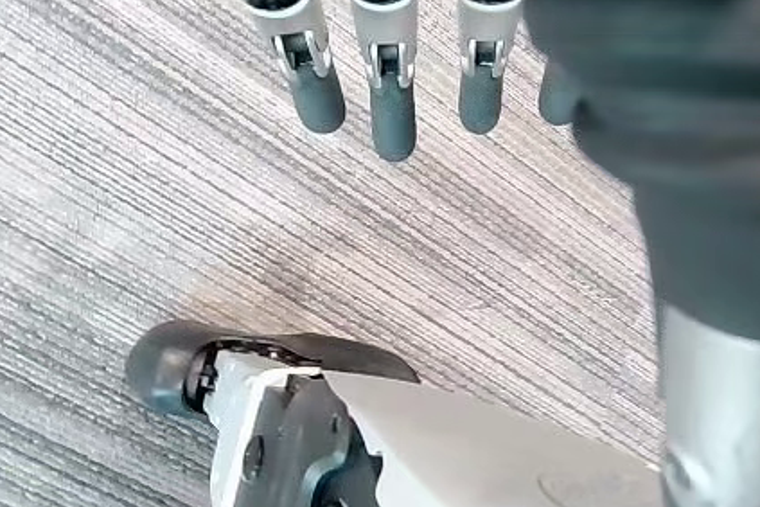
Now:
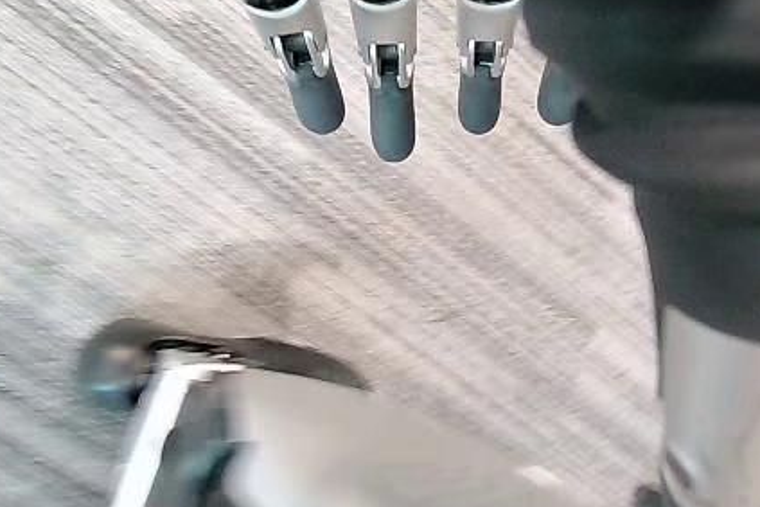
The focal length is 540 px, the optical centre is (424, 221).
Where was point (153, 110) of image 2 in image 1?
[179, 106]
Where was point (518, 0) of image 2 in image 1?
on the gripper
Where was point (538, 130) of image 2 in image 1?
hidden
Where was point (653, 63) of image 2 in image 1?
on the gripper
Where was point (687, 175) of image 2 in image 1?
on the gripper
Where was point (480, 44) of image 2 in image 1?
on the gripper
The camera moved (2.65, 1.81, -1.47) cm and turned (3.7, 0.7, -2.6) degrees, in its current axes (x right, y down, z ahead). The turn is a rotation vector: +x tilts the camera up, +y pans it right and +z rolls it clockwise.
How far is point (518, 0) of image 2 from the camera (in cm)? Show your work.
In image 1: it moves with the camera, so can't triangulate
Depth ≈ 12.5 cm
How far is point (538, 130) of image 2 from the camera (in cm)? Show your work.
In image 1: hidden, so can't triangulate
Depth ≈ 53.2 cm
